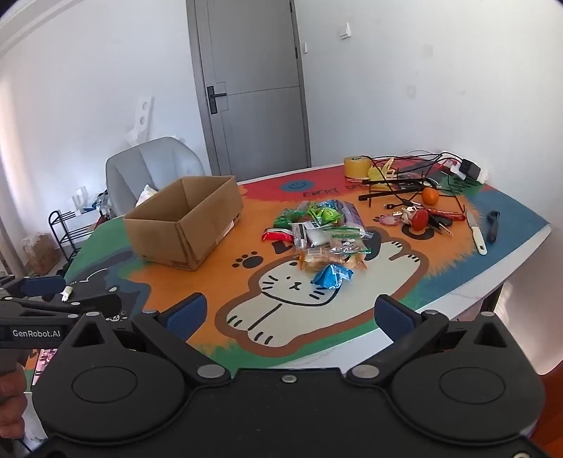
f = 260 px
The point at (380, 200) is at a depth of 60 cm.
Along the camera's viewing axis, the point at (443, 369) is 5 cm out.
Between the point at (293, 144) and the point at (175, 106), the more distant from the lens is the point at (293, 144).
In the comparison between the point at (364, 158) and the point at (253, 97), the closer to the camera is the point at (364, 158).
The point at (150, 55) sits 151 cm from the camera.
